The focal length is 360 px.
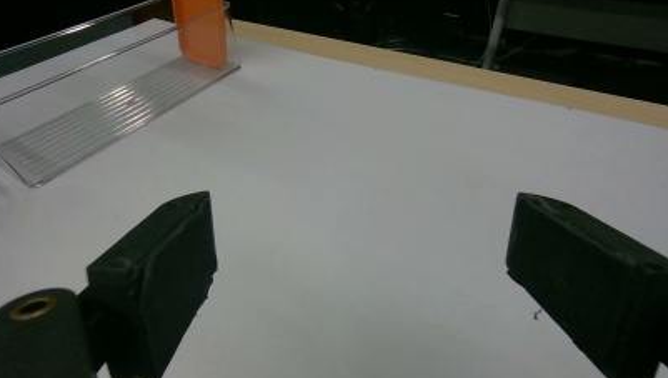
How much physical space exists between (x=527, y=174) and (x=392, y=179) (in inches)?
4.09

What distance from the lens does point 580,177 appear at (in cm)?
27.5

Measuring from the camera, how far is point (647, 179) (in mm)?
270

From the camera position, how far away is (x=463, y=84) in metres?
0.424

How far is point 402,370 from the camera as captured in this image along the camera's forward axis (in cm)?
18.2

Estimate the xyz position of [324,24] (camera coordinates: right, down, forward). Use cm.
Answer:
(-4.4, -72.8, 159.0)

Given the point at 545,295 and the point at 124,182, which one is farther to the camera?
the point at 124,182

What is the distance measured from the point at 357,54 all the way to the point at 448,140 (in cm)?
23.9

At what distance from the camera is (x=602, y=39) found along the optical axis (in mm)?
1341

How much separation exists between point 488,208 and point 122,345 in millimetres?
244

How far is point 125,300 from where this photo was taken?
6.0 cm

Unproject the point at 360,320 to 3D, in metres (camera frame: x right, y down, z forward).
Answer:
(0.015, 0.073, 0.201)

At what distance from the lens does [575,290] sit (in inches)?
2.97

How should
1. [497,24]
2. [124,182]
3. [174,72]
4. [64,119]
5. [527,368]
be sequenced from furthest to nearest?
1. [497,24]
2. [174,72]
3. [64,119]
4. [124,182]
5. [527,368]

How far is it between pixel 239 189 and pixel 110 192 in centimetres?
10.5

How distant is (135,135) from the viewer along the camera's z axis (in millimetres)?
342

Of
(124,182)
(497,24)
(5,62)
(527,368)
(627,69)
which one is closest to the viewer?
(527,368)

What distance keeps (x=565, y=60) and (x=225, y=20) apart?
1889 millimetres

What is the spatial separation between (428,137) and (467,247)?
0.391ft

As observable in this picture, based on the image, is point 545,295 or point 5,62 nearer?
point 545,295

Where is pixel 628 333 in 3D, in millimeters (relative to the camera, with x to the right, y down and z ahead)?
(52, 25, 64)

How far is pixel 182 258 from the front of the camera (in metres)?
0.075

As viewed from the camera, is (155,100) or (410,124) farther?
(155,100)
